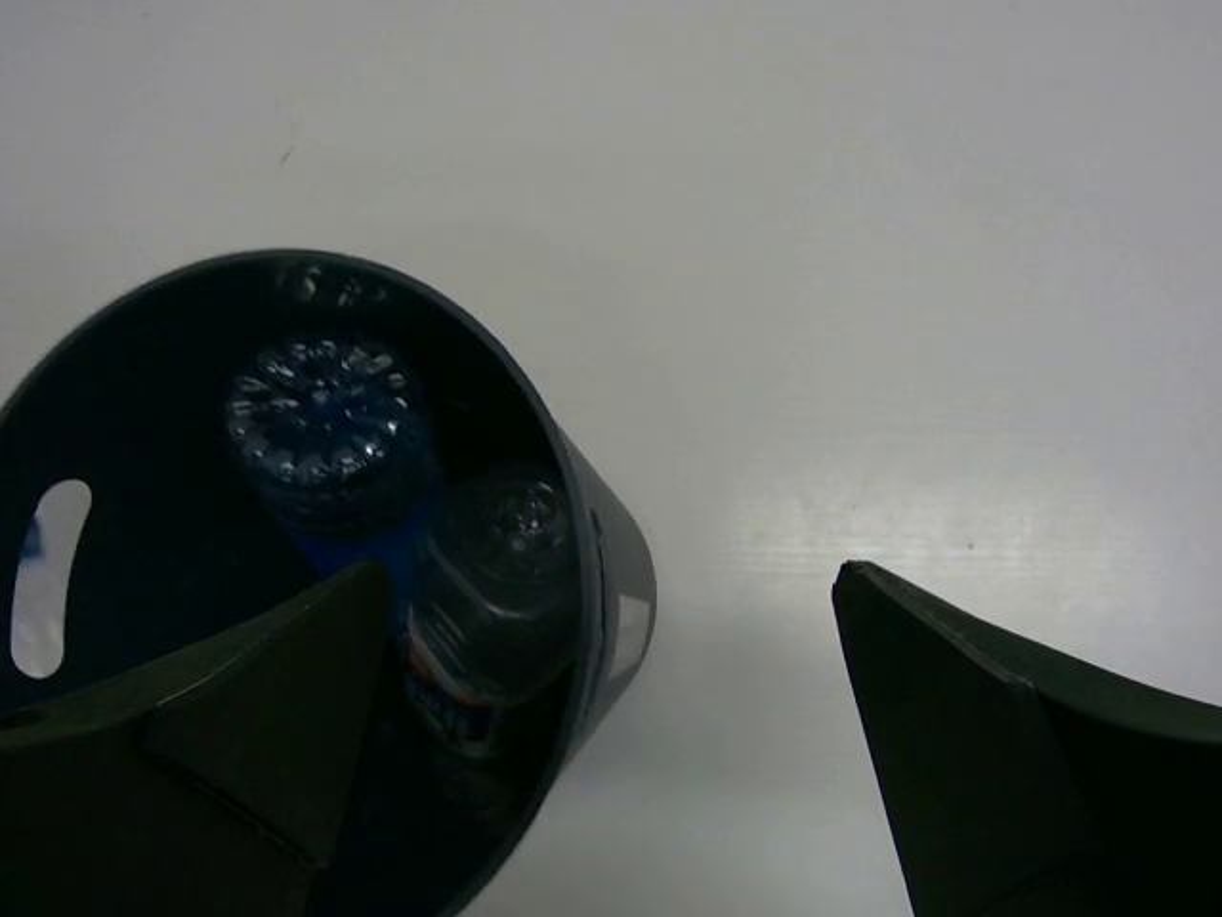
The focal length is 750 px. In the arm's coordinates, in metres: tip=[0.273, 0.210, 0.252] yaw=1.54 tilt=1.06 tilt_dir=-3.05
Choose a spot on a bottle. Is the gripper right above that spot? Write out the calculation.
Bottle: at (329, 425)
Going straight down, the gripper lands at: (716, 601)
Gap right in the picture: about -0.103 m
Gap up in the picture: about 0.051 m
Picture right, in the arm's axes = (cos(yaw), sin(yaw)) = (cos(1.54), sin(1.54)) = (0.031, 1.000)
Picture up, in the arm's axes = (-sin(yaw), cos(yaw)) = (-1.000, 0.031)
Move = gap right * picture right + gap up * picture up = -0.103 * (0.031, 1.000) + 0.051 * (-1.000, 0.031) = (-0.054, -0.101) m
Target = tip + move = (0.273, 0.210) + (-0.054, -0.101) = (0.219, 0.109) m
Distance to move = sqrt((-0.054)^2 + (-0.101)^2) = 0.115 m
Lined up (within 0.02 m)? 0.115 >= 0.02, so no
